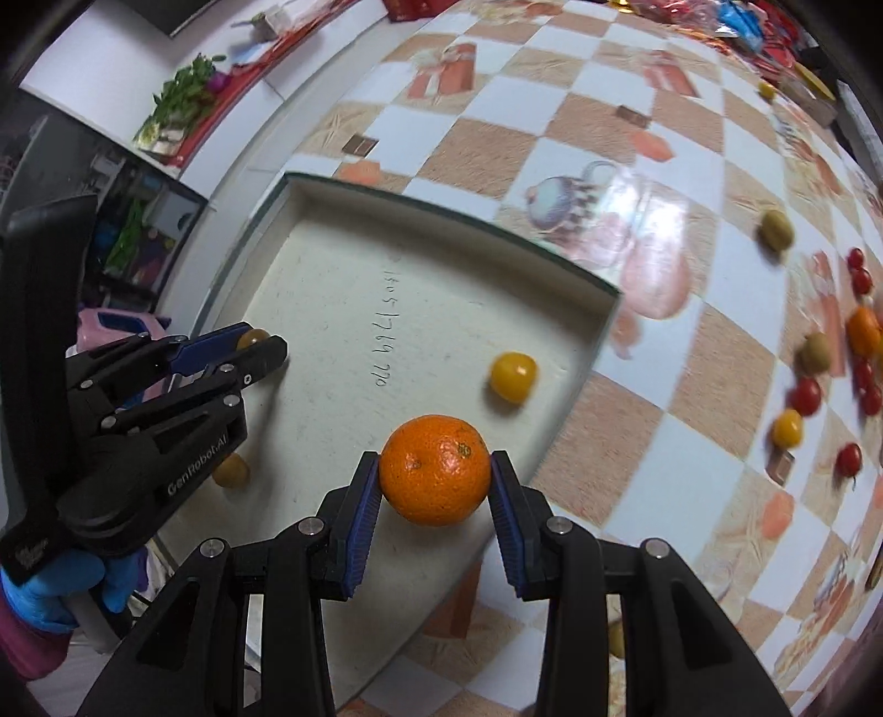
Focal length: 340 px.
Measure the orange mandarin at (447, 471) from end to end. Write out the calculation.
Actual size: about 3.5 cm
Endpoints: (378, 471), (490, 471)
Size in pixels = 490 - 378 = 112 px
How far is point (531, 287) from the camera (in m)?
0.16
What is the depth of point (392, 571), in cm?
16.2
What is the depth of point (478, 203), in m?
0.18
